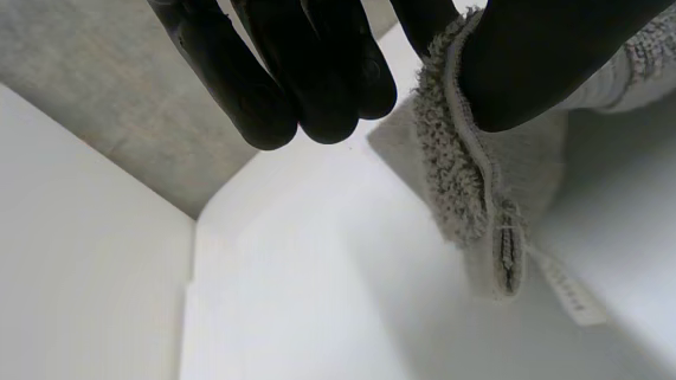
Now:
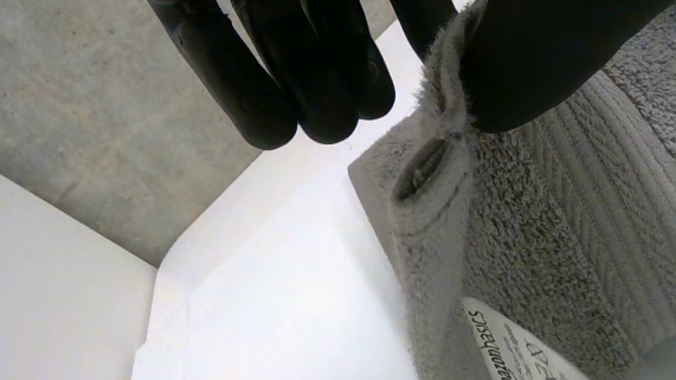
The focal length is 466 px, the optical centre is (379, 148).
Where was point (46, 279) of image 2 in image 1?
[109, 220]
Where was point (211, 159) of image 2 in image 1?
hidden
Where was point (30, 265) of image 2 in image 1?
[95, 207]
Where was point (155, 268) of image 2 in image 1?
[194, 220]
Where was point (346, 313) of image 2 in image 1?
[389, 244]
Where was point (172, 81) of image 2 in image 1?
hidden
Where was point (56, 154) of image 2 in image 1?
[110, 111]
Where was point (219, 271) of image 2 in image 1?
[262, 219]
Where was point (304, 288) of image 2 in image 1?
[348, 227]
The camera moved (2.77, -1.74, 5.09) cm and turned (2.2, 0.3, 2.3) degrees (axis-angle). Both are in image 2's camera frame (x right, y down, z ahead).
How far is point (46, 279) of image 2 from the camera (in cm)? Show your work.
Same point in image 1: (109, 220)
Lens distortion: small
Without the rotation = (109, 220) rotated by (-2.2, -0.3, -2.3) degrees = (107, 250)
Shift in x = 107 − 46 = 61 px
Pixels from centre = 107 − 379 = -272 px
Depth = (focal length × move right − pixels from centre × move ahead) ÷ shift = (466 × 2.77 − (-272) × 5.09) ÷ 61 = (1290.82 − (-1384.48)) ÷ 61 = 2675.3 ÷ 61 = 43.9 cm
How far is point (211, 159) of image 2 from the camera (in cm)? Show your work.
Same point in image 1: hidden, so can't triangulate
Depth ≈ 59.1 cm
